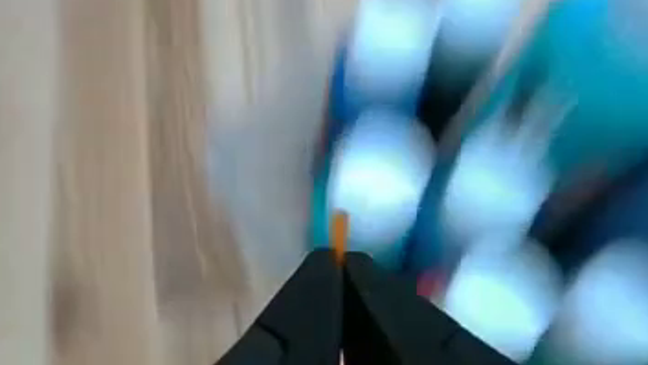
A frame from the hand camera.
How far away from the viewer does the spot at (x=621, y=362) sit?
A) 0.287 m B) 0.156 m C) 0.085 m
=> B
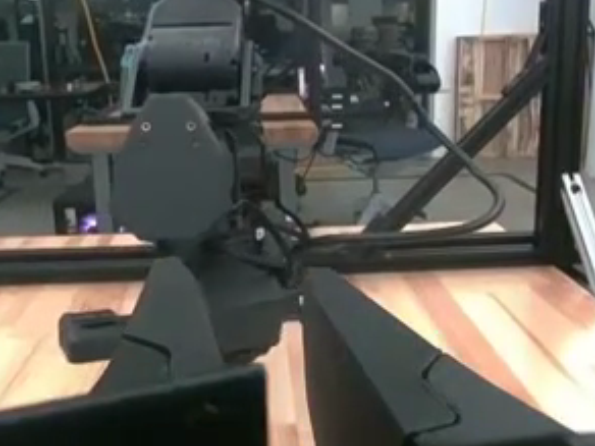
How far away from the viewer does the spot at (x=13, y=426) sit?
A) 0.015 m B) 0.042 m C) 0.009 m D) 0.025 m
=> B
